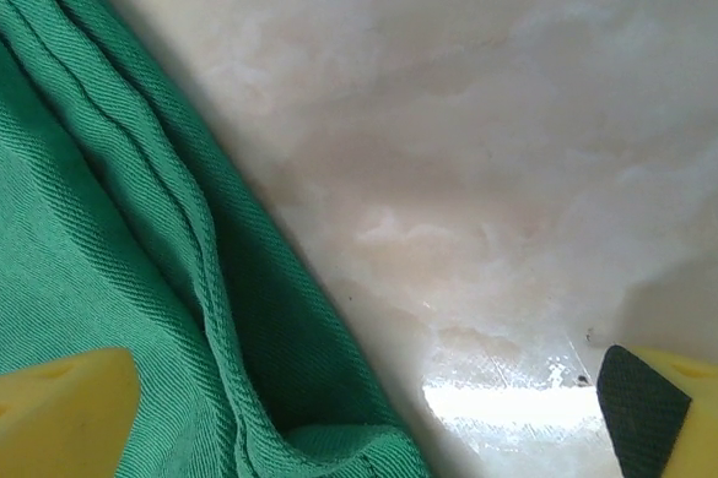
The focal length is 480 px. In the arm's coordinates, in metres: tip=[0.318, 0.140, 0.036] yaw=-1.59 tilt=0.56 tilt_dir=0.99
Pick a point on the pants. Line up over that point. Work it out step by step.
Pants: at (100, 245)
Going straight down, the gripper lands at: (424, 317)
Gap right in the image ≈ -0.090 m
Gap up in the image ≈ 0.012 m
Image right, in the arm's axes = (cos(yaw), sin(yaw)) = (cos(-1.59), sin(-1.59)) = (-0.019, -1.000)
Image up, in the arm's axes = (-sin(yaw), cos(yaw)) = (1.000, -0.019)
Move = gap right × image right + gap up × image up = -0.090 × (-0.019, -1.000) + 0.012 × (1.000, -0.019) = (0.014, 0.090) m
New position = tip + move = (0.318, 0.140) + (0.014, 0.090) = (0.332, 0.230) m
Distance to move = √(0.014² + 0.090²) = 0.091 m
Lined up before moving (within 0.02 m)? 0.091 ≥ 0.02, so no
